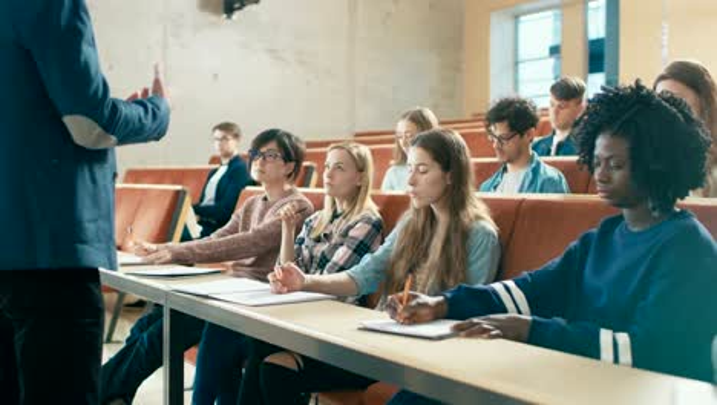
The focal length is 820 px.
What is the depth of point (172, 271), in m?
2.30
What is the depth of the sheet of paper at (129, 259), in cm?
257.8
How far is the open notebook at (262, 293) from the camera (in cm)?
190.7
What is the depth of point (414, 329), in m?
1.51
